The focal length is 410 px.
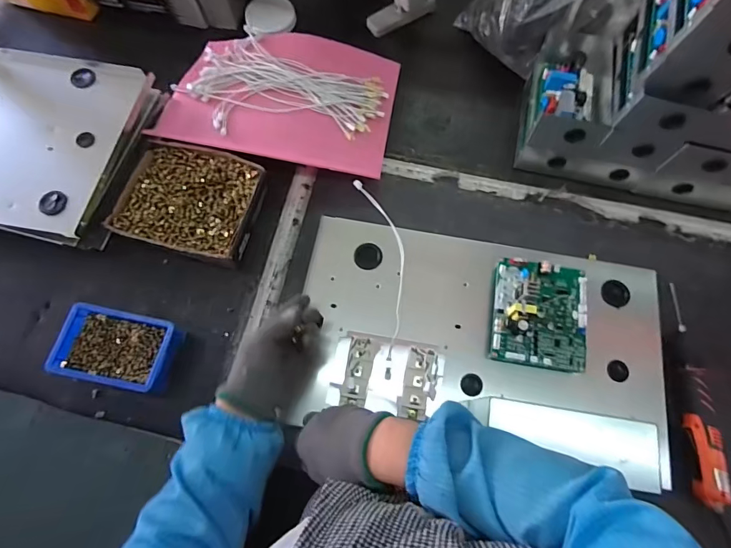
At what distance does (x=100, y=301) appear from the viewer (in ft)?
2.292

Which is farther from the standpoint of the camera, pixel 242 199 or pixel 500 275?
pixel 242 199

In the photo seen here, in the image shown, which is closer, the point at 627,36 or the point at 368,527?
the point at 368,527

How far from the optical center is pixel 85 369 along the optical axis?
24.40 inches

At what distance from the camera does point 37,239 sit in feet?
2.242

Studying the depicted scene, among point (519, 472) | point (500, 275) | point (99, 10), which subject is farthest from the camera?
point (99, 10)

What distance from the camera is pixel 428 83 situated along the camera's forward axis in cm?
92.6

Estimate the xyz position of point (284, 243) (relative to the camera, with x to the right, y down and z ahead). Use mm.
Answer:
(-134, -52, 700)

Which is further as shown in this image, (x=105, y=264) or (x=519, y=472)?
(x=105, y=264)

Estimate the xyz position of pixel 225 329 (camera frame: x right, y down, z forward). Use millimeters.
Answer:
(-217, 87, 659)

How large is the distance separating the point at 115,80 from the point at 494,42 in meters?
0.683

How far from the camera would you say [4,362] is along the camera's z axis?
665 millimetres

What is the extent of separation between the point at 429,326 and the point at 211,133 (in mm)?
480

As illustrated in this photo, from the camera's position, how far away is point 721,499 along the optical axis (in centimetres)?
52.6

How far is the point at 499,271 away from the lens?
0.585 metres

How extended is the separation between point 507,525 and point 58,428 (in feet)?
2.312

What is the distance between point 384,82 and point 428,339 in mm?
495

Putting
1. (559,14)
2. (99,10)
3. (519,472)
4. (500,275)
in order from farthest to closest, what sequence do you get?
(99,10) → (559,14) → (500,275) → (519,472)

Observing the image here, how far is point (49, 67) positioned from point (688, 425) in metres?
1.152

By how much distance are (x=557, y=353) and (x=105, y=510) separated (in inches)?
31.18

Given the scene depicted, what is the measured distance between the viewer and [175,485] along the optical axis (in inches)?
16.87

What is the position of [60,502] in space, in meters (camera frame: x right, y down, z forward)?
(-0.491, 0.371, 0.698)

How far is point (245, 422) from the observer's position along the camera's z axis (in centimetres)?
45.3
